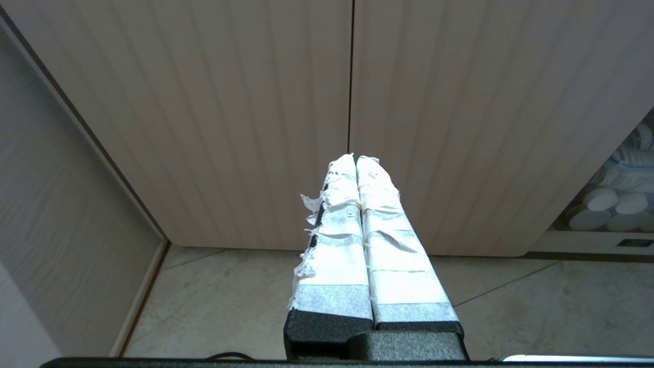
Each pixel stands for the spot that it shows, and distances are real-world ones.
Query: how far is it the spot at <425, 129> to the spot at <199, 247>
Use a full sentence.
Result: The spot at <425, 129> and the spot at <199, 247> sit about 66 cm from each other.
Query: How far is the spot at <131, 114> located from the spot at <297, 101>? Use a full sentence.
Result: A string stretched from the spot at <131, 114> to the spot at <297, 101> would measure 26 cm.
Query: What distance is there between the spot at <35, 221> and the spot at <48, 209>? Use a full sentence.
Result: Taking depth into account, the spot at <35, 221> and the spot at <48, 209> are 3 cm apart.
Query: the depth at the spot at <116, 208>? Use a full sentence.
Result: In camera coordinates, the spot at <116, 208> has a depth of 68 cm.
Query: Who is nearer to the camera, the spot at <48, 209> or the spot at <199, 247>? Use a full sentence.
Result: Between the spot at <199, 247> and the spot at <48, 209>, the nearer to the camera turns out to be the spot at <48, 209>.
Query: From this vantage point, how far off is the spot at <35, 221>? Use a full sentence.
Result: The spot at <35, 221> lies at roughly 51 cm from the camera.
Query: the depth at the spot at <425, 129>? Use a full sentence.
Result: Looking through the camera, the spot at <425, 129> is about 50 cm away.
